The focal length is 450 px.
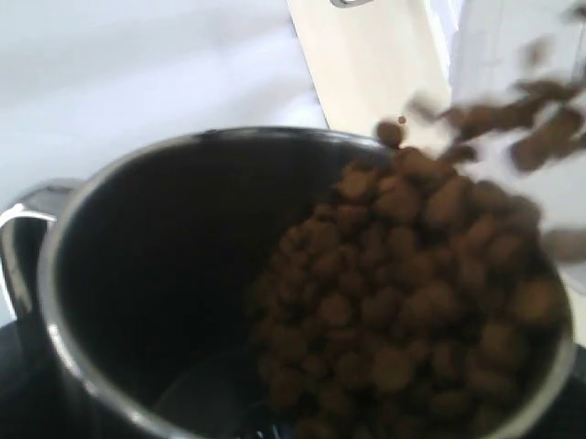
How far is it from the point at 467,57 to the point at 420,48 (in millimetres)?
282

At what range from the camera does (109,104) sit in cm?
53.0

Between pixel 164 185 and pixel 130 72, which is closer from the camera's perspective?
pixel 164 185

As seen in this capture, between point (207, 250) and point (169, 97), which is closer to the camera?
point (207, 250)

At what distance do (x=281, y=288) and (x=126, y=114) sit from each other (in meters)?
0.49

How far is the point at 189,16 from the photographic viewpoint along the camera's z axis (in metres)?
0.57

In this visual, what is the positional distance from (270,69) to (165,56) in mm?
131

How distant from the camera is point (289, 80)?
59.1 cm

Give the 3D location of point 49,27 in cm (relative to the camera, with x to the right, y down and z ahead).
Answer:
(-27.5, -19.5, 51.9)

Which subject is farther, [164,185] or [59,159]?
[59,159]

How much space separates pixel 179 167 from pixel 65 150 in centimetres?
46.4

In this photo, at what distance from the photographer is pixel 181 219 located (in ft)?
0.37

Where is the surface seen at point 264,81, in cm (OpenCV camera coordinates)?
(-3.4, -15.1, 58.2)

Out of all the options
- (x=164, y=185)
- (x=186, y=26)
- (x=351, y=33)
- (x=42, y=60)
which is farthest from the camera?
(x=186, y=26)

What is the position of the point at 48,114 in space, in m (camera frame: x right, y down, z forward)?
(-0.272, -0.094, 0.510)

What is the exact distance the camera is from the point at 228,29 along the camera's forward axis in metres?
0.58

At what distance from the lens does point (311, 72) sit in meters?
0.59

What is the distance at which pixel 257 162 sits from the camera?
11.8 centimetres

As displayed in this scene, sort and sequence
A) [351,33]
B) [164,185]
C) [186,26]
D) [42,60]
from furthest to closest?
[186,26] > [42,60] > [351,33] > [164,185]

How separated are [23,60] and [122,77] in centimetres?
10.4

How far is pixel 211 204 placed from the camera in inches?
4.63

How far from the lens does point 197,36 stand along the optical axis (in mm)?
567

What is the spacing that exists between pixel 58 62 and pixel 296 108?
283mm
